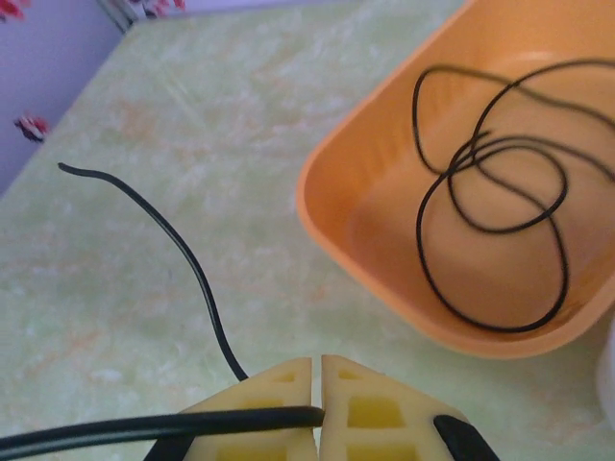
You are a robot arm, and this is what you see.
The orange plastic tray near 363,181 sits 7.4 inches from the gripper's fingertips.
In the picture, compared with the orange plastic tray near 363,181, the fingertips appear lower.
